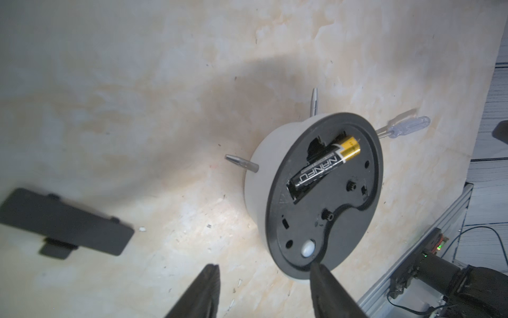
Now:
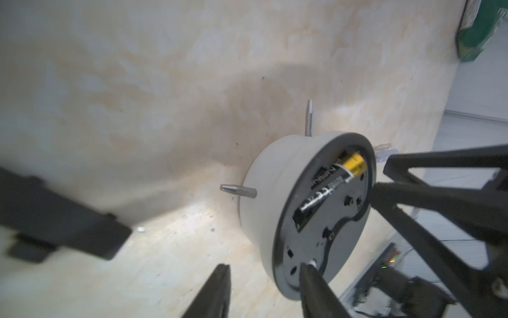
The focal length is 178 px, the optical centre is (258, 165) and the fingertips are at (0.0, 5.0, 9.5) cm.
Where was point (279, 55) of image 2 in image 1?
[249, 52]
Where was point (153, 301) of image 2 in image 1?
[164, 289]
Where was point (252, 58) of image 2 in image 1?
[221, 62]
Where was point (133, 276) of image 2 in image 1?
[143, 268]
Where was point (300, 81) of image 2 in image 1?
[279, 72]
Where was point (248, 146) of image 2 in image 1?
[232, 146]
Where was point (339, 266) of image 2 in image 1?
[346, 254]
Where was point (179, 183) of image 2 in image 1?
[169, 187]
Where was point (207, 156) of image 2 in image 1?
[192, 160]
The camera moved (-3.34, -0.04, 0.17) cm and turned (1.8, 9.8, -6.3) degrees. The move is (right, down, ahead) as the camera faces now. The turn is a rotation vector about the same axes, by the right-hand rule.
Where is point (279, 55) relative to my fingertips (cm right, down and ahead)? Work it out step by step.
Match in image 1: (249, 52)
Lens distortion: small
Without the rotation = (249, 52) rotated by (-1.8, -9.8, 6.3) degrees = (231, 56)
Shift in x = 231 − 279 = -48 px
Pixels from centre = 231 − 258 = -27 px
Depth = (focal length × move right − pixels from centre × move ahead) ÷ shift = (178 × (-3.34) − (-27) × 0.17) ÷ (-48) = (-594.52 − (-4.59)) ÷ (-48) = -589.93 ÷ (-48) = 12.3 cm
Right of the camera ≈ 1.5 cm
Down from the camera ≈ -7.2 cm
From the fingertips = (right, down, depth) − fingertips = (1.5, -7.2, 12.3) − (0.0, 5.0, 9.5) = (1.5, -12.2, 2.8) cm
Is that point where the fingertips would close? no
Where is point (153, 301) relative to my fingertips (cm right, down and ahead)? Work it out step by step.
Match in image 1: (164, 289)
Lens distortion: small
Without the rotation = (164, 289) rotated by (-1.8, -9.8, 6.3) degrees = (102, 299)
Shift in x = 102 − 153 = -51 px
Pixels from centre = 102 − 258 = -156 px
Depth = (focal length × move right − pixels from centre × move ahead) ÷ shift = (178 × (-3.34) − (-156) × 0.17) ÷ (-51) = (-594.52 − (-26.52)) ÷ (-51) = -568 ÷ (-51) = 11.1 cm
Right of the camera ≈ -6.6 cm
Down from the camera ≈ 7.9 cm
From the fingertips = (right, down, depth) − fingertips = (-6.6, 7.9, 11.1) − (0.0, 5.0, 9.5) = (-6.6, 2.9, 1.6) cm
Is that point where the fingertips would close? no
